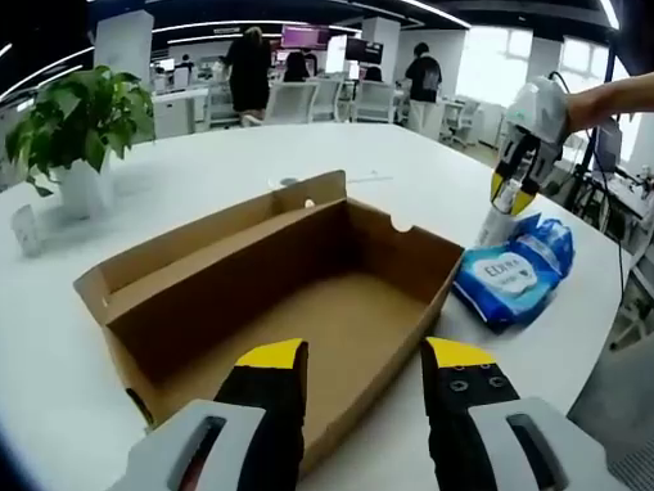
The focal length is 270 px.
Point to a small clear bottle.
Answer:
(495, 224)

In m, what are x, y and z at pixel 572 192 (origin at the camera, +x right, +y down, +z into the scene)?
(0.915, -0.183, 0.695)

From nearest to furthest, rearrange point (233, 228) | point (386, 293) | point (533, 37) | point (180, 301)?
point (180, 301) → point (386, 293) → point (233, 228) → point (533, 37)

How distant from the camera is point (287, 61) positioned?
2416 mm

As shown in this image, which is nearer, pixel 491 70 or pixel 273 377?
pixel 273 377

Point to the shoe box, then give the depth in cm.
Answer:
(287, 301), 29.9 cm

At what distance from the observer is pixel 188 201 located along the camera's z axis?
47.7 centimetres

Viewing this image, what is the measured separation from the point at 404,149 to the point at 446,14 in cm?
538.8

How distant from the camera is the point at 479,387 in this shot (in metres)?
0.065

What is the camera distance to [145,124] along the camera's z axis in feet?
1.459

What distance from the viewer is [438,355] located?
0.294 feet

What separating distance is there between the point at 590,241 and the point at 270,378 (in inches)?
28.57

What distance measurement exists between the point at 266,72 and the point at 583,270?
110.72 inches

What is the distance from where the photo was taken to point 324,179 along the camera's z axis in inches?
13.91

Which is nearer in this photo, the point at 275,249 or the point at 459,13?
the point at 275,249

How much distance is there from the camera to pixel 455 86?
4.687 meters

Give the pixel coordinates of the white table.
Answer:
(333, 162)

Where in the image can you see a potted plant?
(76, 136)

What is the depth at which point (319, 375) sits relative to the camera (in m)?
0.227

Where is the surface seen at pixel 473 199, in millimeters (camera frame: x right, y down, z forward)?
(330, -101, 546)

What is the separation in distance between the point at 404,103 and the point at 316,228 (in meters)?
3.728
